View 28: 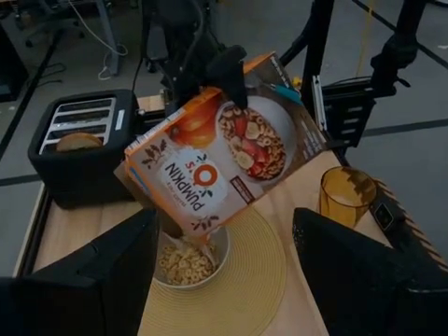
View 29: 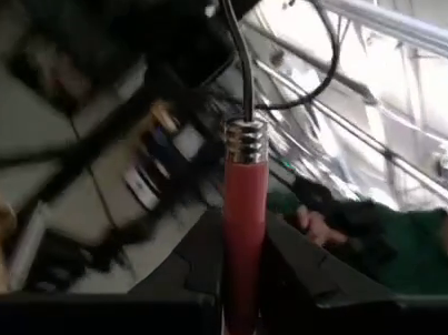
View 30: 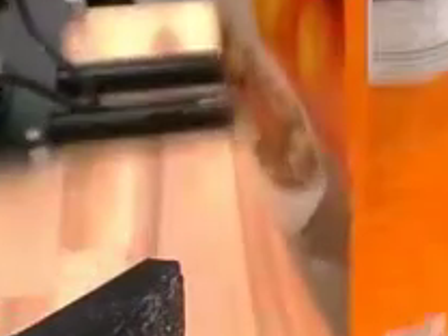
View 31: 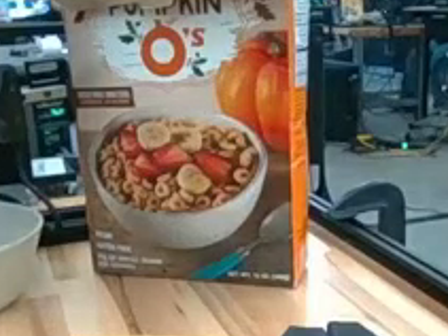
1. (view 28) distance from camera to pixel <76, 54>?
It's roughly 3.31 metres from the lens.
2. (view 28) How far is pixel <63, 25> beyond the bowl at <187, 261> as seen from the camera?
3.05 metres more distance.
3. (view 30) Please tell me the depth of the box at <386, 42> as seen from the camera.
Depth: 0.22 metres.
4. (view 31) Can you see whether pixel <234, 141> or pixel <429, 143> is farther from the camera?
I think pixel <429, 143>.
